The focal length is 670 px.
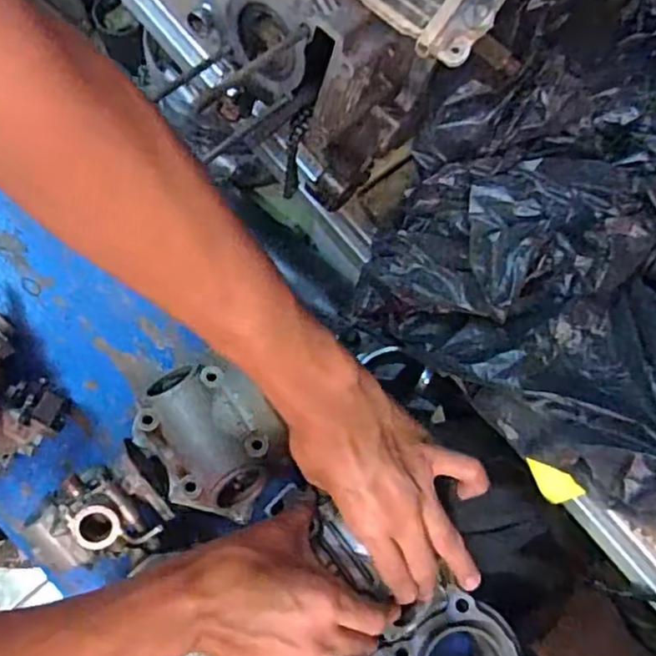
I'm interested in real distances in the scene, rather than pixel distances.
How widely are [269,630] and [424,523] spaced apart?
0.370 ft

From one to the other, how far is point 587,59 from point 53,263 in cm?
52.2

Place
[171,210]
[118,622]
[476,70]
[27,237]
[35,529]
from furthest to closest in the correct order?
[27,237] > [476,70] > [35,529] > [118,622] > [171,210]

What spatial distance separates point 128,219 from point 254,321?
0.081 meters

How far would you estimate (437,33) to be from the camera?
0.441 meters

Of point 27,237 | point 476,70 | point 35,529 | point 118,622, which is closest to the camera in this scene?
point 118,622

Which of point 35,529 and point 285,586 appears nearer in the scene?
point 285,586

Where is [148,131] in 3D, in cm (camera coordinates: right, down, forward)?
(-7.6, -8.2, 28.2)

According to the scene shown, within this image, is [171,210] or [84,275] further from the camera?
[84,275]

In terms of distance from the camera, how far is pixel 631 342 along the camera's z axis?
0.557 meters

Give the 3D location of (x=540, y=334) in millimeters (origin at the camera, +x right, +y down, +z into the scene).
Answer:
(173, 7, 568)

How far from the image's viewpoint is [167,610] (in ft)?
1.198

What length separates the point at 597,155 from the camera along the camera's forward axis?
609 mm

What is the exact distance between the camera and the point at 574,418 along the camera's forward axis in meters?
0.543

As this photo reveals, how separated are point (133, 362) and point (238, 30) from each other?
30.0 centimetres

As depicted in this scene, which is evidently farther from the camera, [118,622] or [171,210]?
[118,622]

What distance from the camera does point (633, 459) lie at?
0.492 meters

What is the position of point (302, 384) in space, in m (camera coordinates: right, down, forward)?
(-0.015, 0.032, 0.374)

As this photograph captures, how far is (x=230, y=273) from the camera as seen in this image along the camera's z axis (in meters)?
0.316

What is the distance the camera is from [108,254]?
307mm

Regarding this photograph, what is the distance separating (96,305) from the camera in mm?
633

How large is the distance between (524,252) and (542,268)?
2.4 centimetres

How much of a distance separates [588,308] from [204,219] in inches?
15.15
